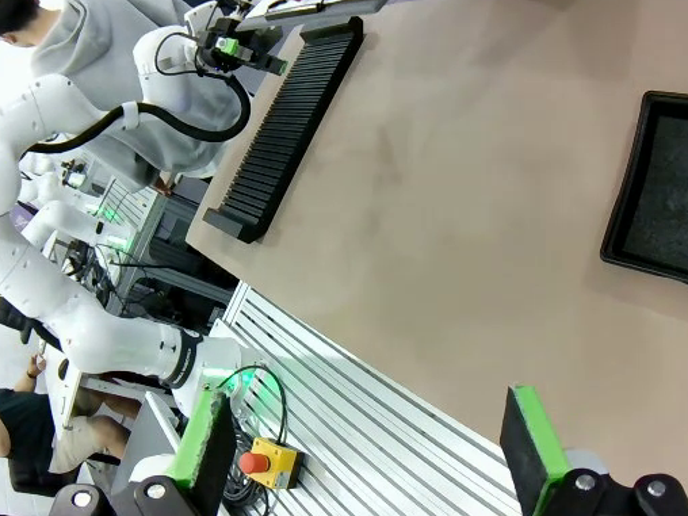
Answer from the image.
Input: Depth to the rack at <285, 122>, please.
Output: Roughly 922 mm from the viewpoint.
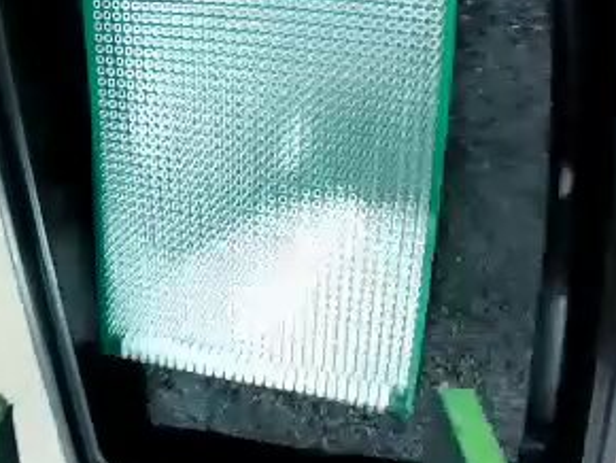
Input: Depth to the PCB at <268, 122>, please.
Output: Roughly 161 mm from the viewpoint.
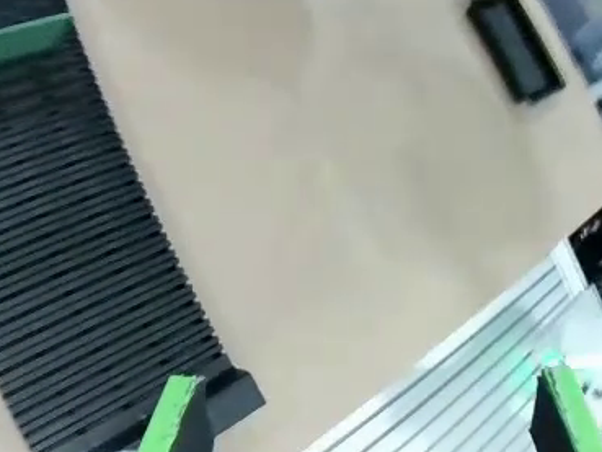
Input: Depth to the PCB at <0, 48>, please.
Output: Roughly 408 mm from the viewpoint.
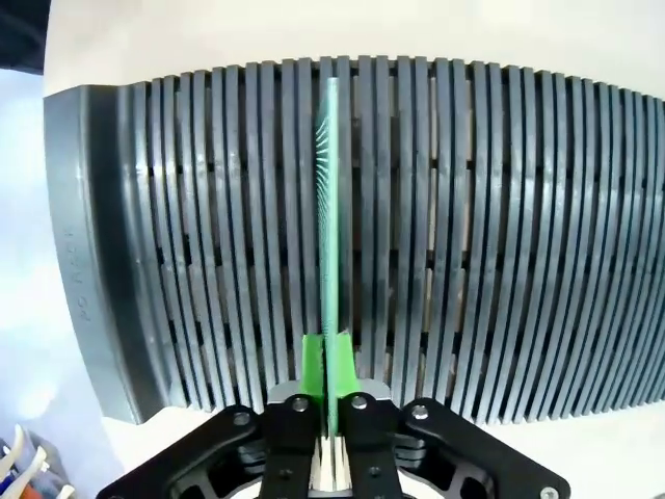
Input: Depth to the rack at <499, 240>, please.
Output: Roughly 156 mm from the viewpoint.
